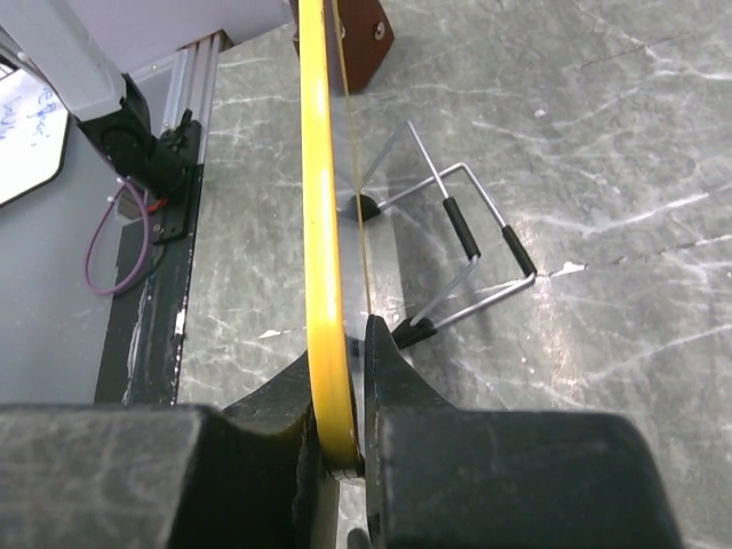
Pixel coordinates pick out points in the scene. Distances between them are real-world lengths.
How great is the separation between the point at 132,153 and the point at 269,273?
225mm

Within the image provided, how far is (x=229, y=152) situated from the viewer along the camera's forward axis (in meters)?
0.62

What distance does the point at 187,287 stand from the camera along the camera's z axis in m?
0.54

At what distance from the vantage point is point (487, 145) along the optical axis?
47.0cm

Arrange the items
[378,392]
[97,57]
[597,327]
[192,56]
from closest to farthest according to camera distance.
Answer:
[378,392]
[597,327]
[97,57]
[192,56]

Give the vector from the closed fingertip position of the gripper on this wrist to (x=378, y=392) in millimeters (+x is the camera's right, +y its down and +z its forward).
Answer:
(6, 5, -63)

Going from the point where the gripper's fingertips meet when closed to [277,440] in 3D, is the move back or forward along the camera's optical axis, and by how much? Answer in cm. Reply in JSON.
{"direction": "back", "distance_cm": 10.7}

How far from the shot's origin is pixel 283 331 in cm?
46.9

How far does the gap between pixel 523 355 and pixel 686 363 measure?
0.382ft

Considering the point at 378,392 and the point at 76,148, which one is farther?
the point at 76,148

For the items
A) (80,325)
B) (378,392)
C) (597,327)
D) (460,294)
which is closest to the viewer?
(378,392)

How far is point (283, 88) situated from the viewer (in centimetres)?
63.3

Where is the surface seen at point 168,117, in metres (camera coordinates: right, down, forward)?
(-0.325, -0.244, 0.703)

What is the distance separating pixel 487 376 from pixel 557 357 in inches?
2.30

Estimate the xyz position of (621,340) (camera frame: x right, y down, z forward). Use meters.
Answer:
(0.195, 0.054, 0.352)

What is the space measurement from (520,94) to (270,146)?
316 millimetres

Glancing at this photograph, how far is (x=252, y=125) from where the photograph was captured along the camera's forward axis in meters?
0.62

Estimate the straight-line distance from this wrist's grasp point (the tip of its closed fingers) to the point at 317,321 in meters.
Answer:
0.07

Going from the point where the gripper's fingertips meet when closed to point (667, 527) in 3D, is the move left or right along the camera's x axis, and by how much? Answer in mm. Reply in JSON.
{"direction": "right", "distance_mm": 25}

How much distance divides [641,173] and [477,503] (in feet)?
1.47

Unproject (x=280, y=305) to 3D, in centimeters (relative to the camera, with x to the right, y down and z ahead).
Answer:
(-10.1, 3.6, 48.3)

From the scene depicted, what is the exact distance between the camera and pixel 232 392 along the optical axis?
0.46m

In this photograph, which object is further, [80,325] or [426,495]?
[80,325]

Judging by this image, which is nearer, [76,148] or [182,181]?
[182,181]

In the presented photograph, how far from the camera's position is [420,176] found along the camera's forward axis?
19.10 inches

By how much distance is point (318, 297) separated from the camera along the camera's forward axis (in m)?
0.09

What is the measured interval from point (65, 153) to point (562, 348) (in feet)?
2.75
